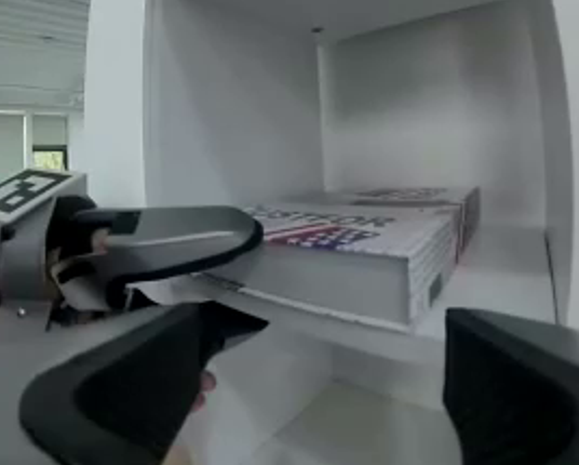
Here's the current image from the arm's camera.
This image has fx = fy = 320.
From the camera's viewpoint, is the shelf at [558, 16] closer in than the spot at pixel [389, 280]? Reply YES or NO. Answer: YES
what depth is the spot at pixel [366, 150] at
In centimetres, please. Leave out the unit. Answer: 39.2
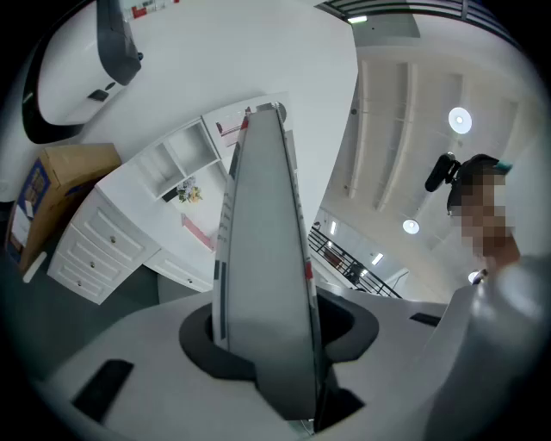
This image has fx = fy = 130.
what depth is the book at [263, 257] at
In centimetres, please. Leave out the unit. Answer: 7.0
